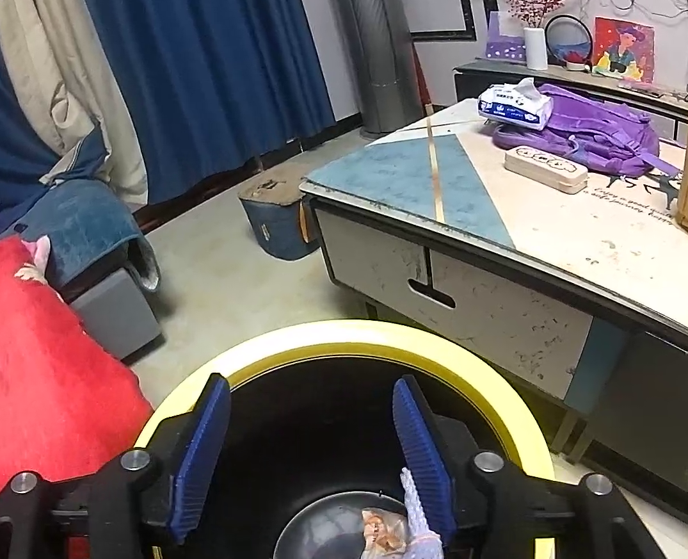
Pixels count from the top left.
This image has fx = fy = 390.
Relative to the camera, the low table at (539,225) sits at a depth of 0.518 metres.
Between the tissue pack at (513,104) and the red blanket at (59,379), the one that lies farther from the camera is the tissue pack.
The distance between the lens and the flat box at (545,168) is 0.590 metres.
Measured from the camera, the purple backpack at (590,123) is 0.657 metres away.
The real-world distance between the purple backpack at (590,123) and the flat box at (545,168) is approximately 0.232 metres.
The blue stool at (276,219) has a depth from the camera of 1.269 metres.
